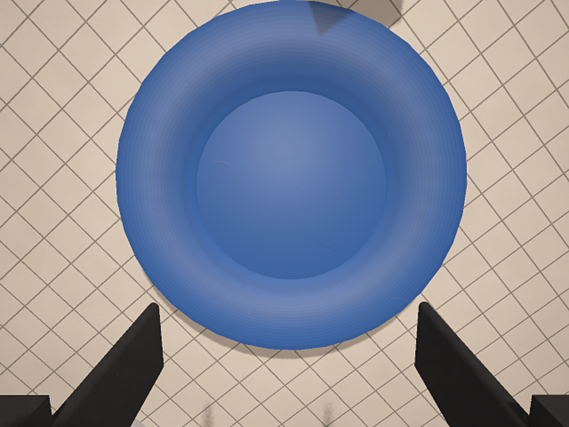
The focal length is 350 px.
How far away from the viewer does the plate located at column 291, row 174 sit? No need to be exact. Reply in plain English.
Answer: 21 centimetres.
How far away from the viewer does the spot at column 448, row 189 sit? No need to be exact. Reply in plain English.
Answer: 20 centimetres.
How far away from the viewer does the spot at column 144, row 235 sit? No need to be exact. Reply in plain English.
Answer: 21 centimetres.
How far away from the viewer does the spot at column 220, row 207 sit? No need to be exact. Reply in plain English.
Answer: 21 centimetres.
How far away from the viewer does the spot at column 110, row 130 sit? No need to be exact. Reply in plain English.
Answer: 21 centimetres.
